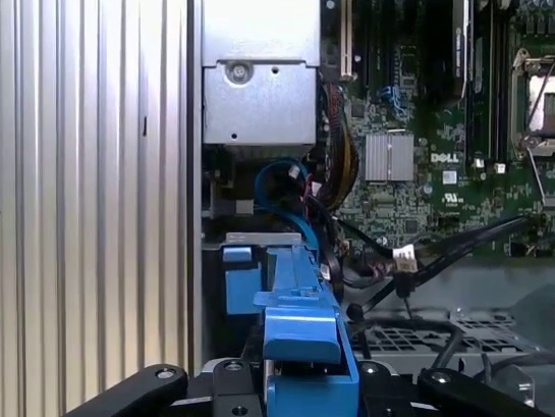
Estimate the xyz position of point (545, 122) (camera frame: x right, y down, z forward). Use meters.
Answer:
(0.248, -0.079, 0.381)

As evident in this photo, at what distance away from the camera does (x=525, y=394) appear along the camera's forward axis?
244mm

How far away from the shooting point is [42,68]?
0.377 m

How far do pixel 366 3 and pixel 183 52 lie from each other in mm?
175

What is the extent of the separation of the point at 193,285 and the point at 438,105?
9.71 inches

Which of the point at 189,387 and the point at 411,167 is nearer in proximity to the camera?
the point at 189,387

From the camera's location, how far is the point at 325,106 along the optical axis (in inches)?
11.97

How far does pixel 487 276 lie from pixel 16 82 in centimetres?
49.3

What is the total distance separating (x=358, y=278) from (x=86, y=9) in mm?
364

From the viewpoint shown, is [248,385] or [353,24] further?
[353,24]

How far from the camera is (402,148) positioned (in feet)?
1.213

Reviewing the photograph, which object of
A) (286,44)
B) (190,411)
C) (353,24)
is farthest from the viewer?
(353,24)

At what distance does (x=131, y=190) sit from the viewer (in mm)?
384

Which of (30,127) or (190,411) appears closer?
(190,411)

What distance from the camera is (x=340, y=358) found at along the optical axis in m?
0.107

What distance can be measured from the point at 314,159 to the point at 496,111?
16.8 cm

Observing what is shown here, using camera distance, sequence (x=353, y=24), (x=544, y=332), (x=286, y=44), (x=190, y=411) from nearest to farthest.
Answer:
(x=190, y=411) < (x=286, y=44) < (x=544, y=332) < (x=353, y=24)

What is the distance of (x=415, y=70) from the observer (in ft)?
1.228

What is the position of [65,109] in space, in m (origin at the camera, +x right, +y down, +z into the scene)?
(-0.204, -0.095, 0.379)

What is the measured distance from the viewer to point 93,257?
38.2 centimetres

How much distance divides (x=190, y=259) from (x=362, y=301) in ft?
0.696

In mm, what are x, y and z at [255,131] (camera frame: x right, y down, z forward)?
(-13, -43, 225)

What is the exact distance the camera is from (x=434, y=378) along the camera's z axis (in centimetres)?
10.7
